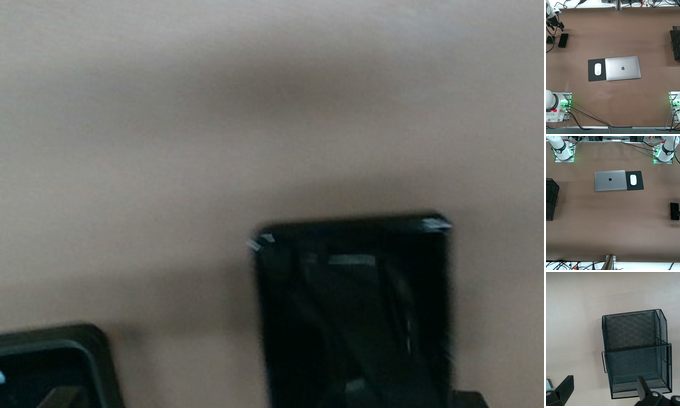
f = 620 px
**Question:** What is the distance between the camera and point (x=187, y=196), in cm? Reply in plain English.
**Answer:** Approximately 22.5 cm.

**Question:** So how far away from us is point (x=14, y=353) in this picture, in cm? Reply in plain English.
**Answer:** Roughly 23.0 cm from the viewpoint.

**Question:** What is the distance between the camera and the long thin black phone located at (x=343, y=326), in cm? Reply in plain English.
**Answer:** Roughly 22.5 cm from the viewpoint.

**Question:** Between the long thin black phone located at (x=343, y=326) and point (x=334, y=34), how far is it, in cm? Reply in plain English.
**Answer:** About 10.4 cm, straight-line.

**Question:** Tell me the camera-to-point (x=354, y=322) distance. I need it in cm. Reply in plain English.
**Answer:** Roughly 22.4 cm.

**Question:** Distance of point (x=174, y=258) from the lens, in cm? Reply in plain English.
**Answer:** Point (x=174, y=258) sits about 23.3 cm away.

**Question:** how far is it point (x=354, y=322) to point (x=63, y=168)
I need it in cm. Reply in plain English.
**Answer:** About 11.8 cm.

